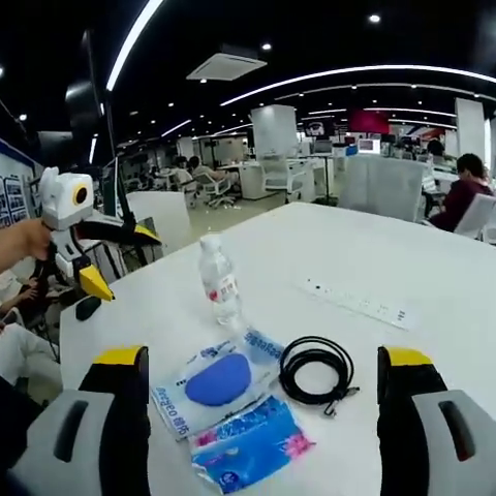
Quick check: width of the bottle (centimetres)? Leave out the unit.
5.7
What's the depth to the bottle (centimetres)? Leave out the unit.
36.9
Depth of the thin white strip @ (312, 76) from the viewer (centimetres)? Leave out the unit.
306.2
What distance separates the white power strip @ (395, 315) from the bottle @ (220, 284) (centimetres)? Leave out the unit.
34.8
